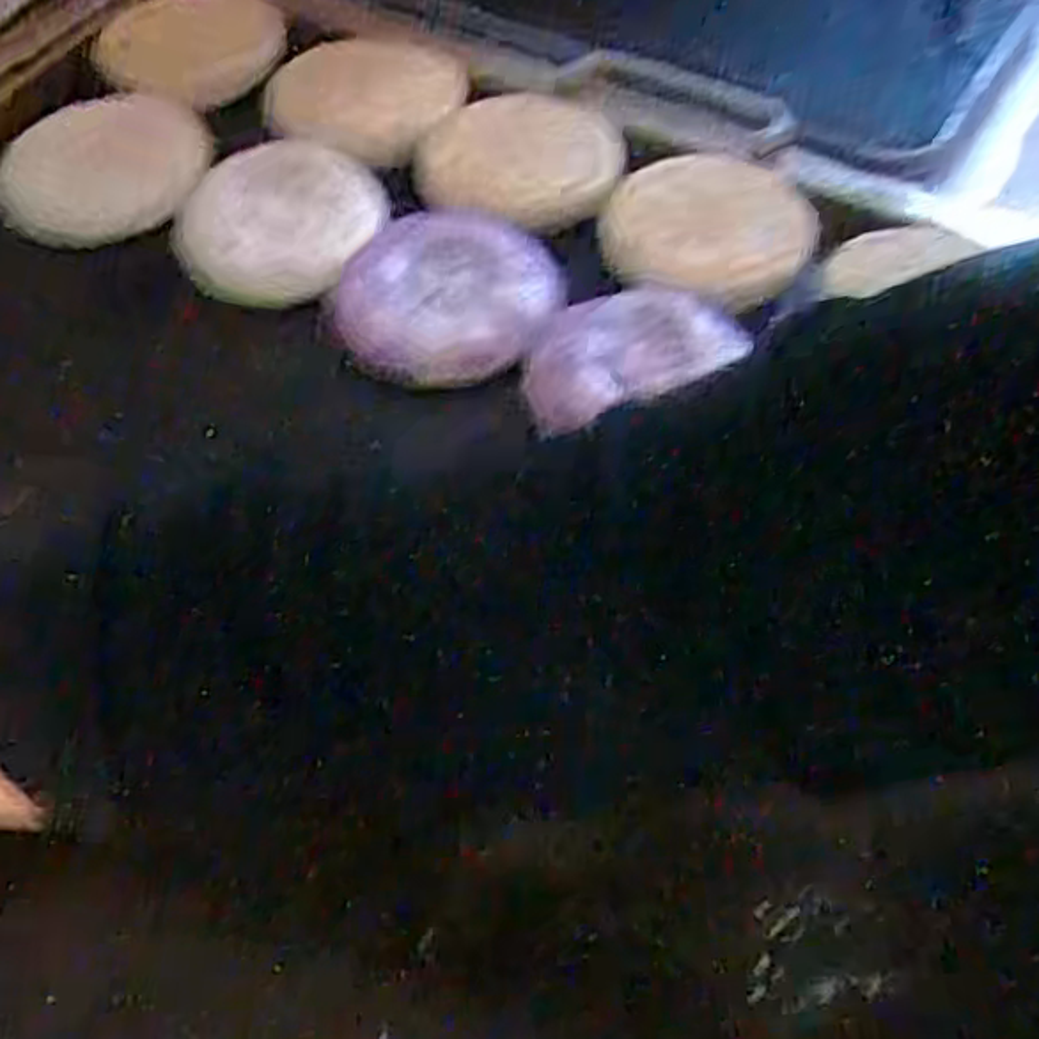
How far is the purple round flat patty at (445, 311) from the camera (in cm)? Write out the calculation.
Opposite edges: (325, 304), (566, 302)
Real size ≈ 11.7 cm
Apparent size = sqrt((566 - 325)^2 + (304 - 302)^2) = 241 px
Focal length ≈ 1070 px
Depth = focal length * real size / apparent size = 1070 * 11.7 / 241 = 51.9 cm
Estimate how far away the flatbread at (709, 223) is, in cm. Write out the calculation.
Opposite edges: (597, 232), (819, 232)
Real size ≈ 11.2 cm
Apparent size = 819 - 597 = 222 px
Depth = focal length * real size / apparent size = 1070 * 11.2 / 222 = 54.0 cm
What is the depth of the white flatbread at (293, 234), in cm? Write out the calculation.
Opposite edges: (174, 220), (387, 220)
Real size ≈ 11.1 cm
Apparent size = 387 - 174 = 213 px
Depth = focal length * real size / apparent size = 1070 * 11.1 / 213 = 55.8 cm
